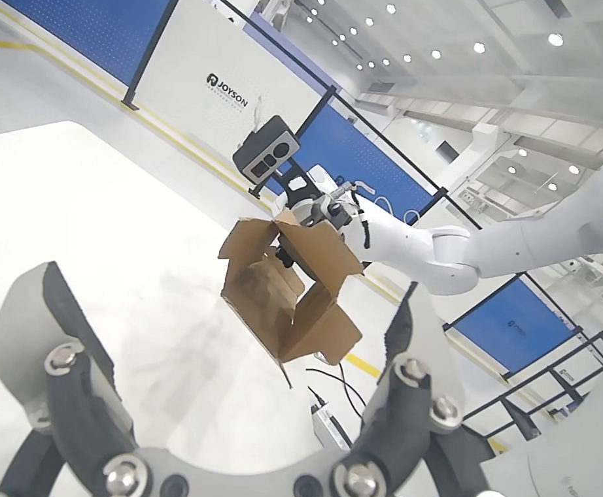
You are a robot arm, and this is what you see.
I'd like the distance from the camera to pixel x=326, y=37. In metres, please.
Estimated at 6.20 metres.

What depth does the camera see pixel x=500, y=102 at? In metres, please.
Maybe 5.88 metres.

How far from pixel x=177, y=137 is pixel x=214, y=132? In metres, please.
roughly 0.35 metres

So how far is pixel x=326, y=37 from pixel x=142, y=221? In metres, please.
6.97 metres

